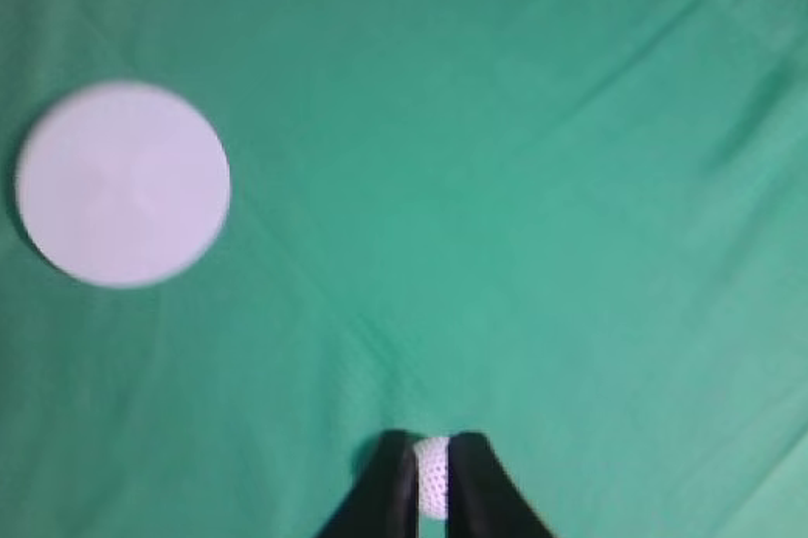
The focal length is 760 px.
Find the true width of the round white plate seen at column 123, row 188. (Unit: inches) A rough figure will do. 5 in
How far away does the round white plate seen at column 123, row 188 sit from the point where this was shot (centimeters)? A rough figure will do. 46 cm
